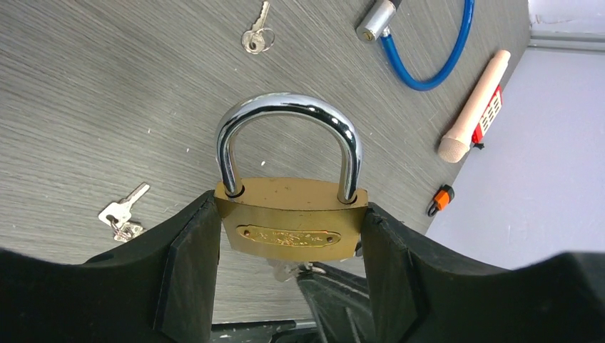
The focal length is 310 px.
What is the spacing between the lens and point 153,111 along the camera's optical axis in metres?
0.23

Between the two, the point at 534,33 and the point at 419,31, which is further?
the point at 534,33

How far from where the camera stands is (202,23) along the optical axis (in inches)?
9.00

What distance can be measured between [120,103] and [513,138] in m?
0.76

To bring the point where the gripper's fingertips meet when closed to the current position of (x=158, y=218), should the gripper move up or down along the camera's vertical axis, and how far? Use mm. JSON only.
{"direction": "down", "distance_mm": 21}

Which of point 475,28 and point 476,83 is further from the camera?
point 476,83

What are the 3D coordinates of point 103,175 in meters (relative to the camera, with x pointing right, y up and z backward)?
(-0.144, -0.002, -0.222)

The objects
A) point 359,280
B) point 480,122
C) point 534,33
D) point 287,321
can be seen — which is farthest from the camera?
point 534,33

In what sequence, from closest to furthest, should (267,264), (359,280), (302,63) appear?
(359,280) → (302,63) → (267,264)

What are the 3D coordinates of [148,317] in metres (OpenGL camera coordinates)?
(-0.035, -0.033, -0.069)

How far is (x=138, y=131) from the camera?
0.744 ft

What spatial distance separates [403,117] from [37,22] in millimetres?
413

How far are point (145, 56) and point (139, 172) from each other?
8.6 cm

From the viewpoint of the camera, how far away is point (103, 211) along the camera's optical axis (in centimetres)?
22.8

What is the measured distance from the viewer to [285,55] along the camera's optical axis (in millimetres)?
286

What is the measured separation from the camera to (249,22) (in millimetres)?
252

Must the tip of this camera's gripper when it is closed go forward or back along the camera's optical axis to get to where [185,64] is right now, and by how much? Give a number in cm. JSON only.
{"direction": "forward", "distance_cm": 8.2}

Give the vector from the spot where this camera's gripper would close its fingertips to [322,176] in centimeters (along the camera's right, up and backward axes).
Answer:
(2.8, 1.2, -23.6)

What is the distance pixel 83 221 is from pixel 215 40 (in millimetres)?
168

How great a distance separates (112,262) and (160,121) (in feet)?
0.61

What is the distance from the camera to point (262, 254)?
0.495 ft

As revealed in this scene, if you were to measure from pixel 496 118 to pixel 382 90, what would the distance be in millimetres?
466

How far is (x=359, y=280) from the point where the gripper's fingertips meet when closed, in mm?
85

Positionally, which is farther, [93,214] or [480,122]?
[480,122]

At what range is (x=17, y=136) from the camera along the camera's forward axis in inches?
7.22

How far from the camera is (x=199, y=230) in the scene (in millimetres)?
106

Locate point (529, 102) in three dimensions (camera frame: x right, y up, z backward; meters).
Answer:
(0.507, 0.155, -0.681)
